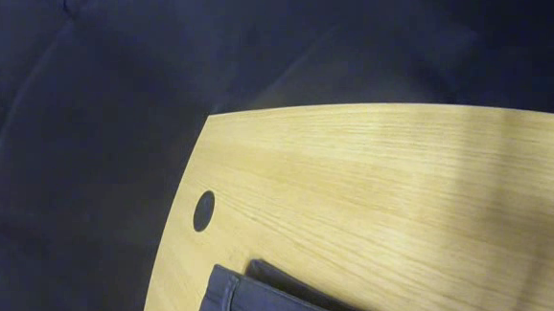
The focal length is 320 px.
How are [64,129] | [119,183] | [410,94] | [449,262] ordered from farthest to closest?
1. [410,94]
2. [119,183]
3. [64,129]
4. [449,262]

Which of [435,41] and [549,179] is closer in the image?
[549,179]

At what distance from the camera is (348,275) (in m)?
0.158

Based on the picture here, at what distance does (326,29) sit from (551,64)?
1.271ft

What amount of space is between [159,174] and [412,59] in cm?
46.7

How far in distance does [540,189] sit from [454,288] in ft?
0.212

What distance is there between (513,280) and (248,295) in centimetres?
15.7

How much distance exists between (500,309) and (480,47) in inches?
20.18

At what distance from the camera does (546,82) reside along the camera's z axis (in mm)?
374

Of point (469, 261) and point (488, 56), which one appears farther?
point (488, 56)

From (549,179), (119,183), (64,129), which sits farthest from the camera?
(119,183)

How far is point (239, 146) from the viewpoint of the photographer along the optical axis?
1.168ft

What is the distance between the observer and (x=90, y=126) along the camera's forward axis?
377mm

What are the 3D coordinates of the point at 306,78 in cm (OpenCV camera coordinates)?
(4.6, -15.0, 50.9)

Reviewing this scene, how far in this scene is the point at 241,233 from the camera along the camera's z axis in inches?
10.71

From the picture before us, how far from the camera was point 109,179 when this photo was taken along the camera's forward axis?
1.317ft

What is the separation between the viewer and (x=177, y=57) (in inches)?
17.75

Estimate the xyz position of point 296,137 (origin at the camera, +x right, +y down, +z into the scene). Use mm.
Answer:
(17, -18, 267)

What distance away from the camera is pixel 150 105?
43.8 centimetres

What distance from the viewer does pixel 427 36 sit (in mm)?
436

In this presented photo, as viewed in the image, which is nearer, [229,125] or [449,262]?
[449,262]

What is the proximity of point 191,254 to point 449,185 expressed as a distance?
1.009 feet

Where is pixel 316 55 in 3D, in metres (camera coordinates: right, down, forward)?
(0.059, -0.191, 0.481)
